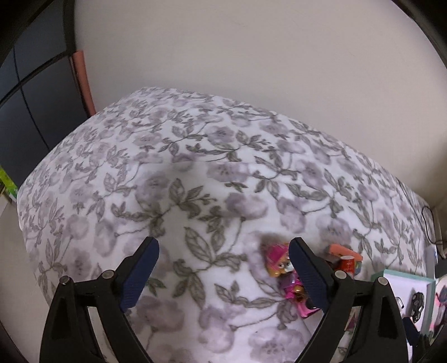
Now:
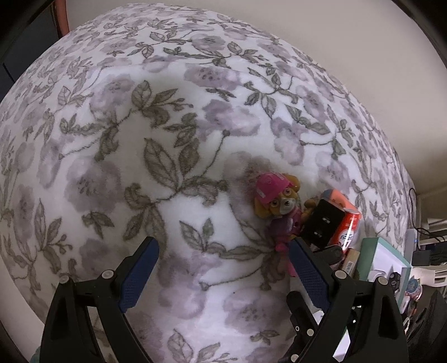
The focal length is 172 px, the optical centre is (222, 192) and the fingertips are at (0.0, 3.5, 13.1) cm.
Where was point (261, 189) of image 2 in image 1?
[271, 257]
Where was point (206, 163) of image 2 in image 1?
[231, 243]
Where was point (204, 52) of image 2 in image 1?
[219, 146]
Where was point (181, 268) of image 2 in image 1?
[216, 315]
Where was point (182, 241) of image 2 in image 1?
[216, 297]
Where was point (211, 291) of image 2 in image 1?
[238, 331]
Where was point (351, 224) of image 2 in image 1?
[348, 268]
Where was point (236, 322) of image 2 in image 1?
[259, 355]
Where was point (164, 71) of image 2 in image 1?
[190, 170]
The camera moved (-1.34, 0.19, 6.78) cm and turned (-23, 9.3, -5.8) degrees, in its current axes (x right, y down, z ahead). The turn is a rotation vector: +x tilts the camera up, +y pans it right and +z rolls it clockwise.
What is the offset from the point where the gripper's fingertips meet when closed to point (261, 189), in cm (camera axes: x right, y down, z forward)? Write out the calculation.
Match in image 1: (271, 257)
Lens distortion: too large to triangulate
Estimated depth ≈ 14.0 cm
Right of the camera = (x - centre x) * depth / focal length = (261 - 222) * 14.0 / 172 = 3.2 cm
Down from the camera = (y - centre y) * depth / focal length = (189 - 192) * 14.0 / 172 = -0.2 cm
Offset = (right, down, depth) - fingertips = (3.2, -0.2, 14.0) - (0.0, 3.5, 13.1) = (3.2, -3.7, 0.9) cm
Between the fingers? no
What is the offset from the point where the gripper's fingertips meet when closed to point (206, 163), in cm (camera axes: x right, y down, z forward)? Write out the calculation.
Match in image 1: (231, 243)
Lens distortion: small
Without the rotation = (231, 243) rotated by (23, -9.3, 5.8) degrees = (201, 172)
Disparity in y = 172 - 163 = 9 px, too small to triangulate
Estimated depth ≈ 15.9 cm
Right of the camera = (x - centre x) * depth / focal length = (206 - 222) * 15.9 / 172 = -1.5 cm
Down from the camera = (y - centre y) * depth / focal length = (163 - 192) * 15.9 / 172 = -2.7 cm
Offset = (right, down, depth) - fingertips = (-1.5, -2.7, 15.9) - (0.0, 3.5, 13.1) = (-1.5, -6.2, 2.8) cm
Between the fingers? no
